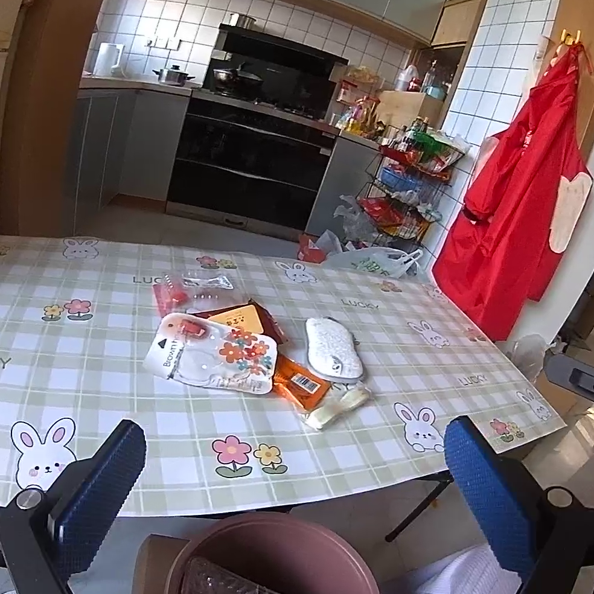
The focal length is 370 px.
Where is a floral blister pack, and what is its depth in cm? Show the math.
Pixel: (215, 358)
Endpoints: (153, 340), (274, 373)
Size in pixels = √((274 - 153)² + (373 - 340)²) = 125 px
Physical size ≈ 17.0 cm
Distance = focal length × physical size / size in pixels = 370 × 17.0 / 125 = 50.3 cm
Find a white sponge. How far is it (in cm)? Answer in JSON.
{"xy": [332, 348], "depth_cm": 57.5}
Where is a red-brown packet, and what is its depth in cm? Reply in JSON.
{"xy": [242, 316], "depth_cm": 53.0}
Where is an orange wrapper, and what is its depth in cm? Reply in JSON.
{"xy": [302, 387], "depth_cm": 50.0}
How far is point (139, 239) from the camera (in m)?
1.79
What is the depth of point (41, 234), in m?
0.89
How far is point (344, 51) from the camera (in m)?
2.22
